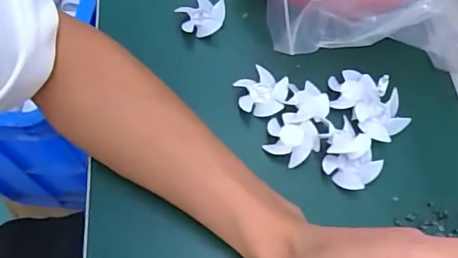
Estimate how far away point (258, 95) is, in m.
0.372
